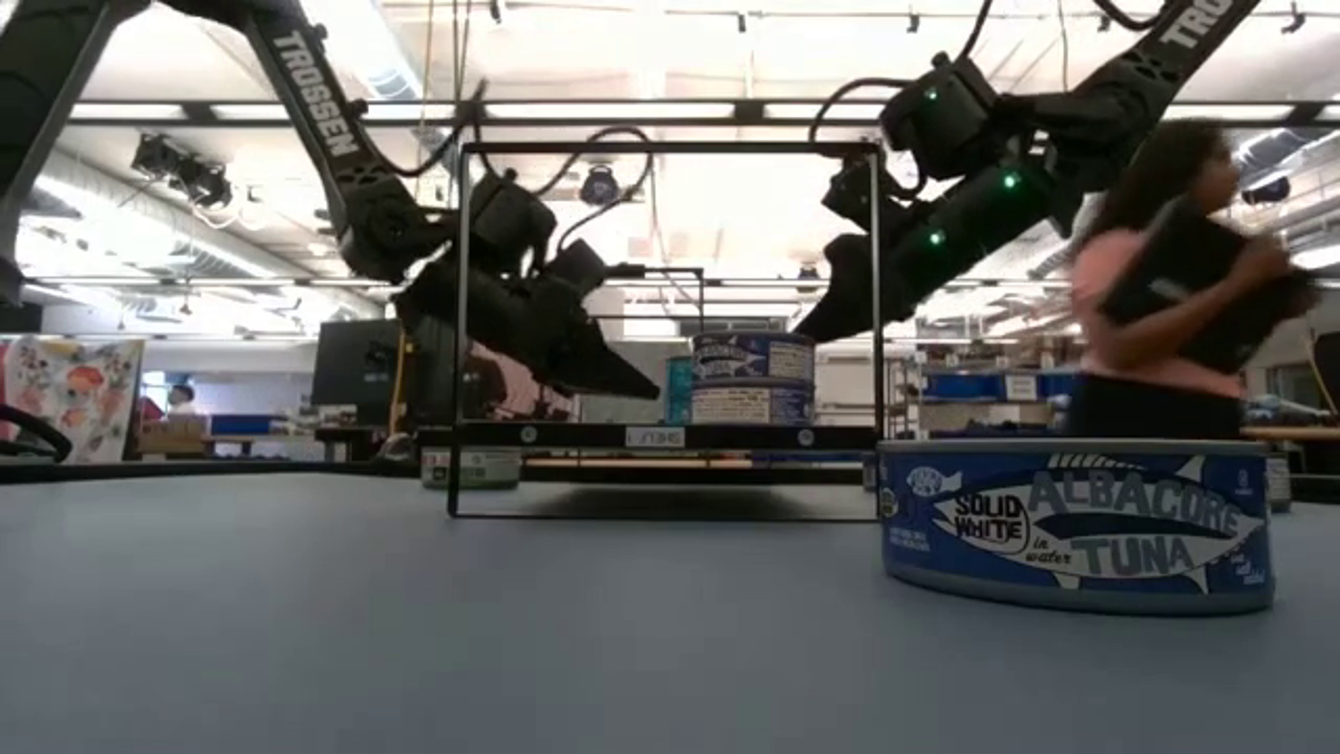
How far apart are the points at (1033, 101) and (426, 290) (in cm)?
45.2
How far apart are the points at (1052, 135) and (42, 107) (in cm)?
63.2
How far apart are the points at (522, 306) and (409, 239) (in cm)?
9.5
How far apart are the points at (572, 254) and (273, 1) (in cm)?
27.0
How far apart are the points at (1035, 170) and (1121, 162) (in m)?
0.050
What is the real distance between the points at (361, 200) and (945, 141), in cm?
41.9
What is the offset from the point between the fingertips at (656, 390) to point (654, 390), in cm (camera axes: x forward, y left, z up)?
-0.5, 0.2, 0.0
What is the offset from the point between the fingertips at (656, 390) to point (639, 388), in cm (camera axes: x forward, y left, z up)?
-0.8, 1.3, 0.2
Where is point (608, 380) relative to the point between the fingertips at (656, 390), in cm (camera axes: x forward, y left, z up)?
-1.4, 3.7, 0.8
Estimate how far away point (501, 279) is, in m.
0.547
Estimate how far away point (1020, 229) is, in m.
0.469
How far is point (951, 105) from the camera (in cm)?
47.6
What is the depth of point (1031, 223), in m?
0.467
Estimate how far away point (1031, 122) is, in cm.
44.5
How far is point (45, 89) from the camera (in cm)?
41.3
